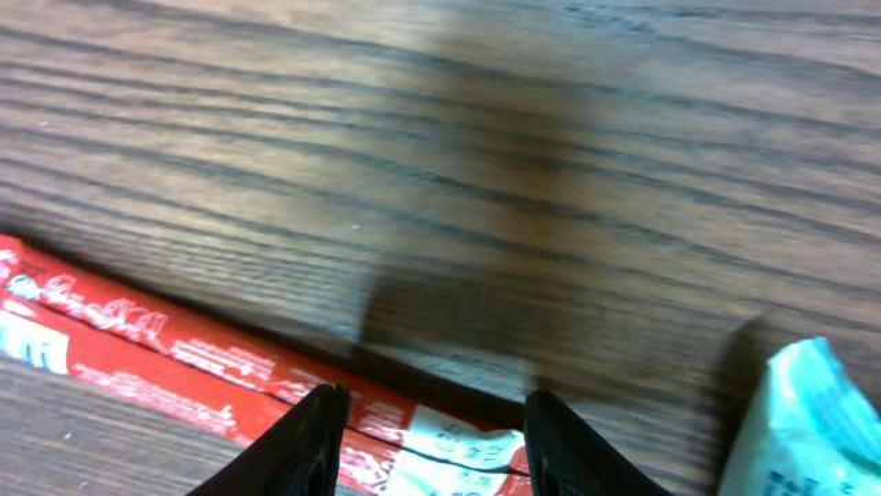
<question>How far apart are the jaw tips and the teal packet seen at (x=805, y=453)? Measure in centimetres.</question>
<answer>6.4</answer>
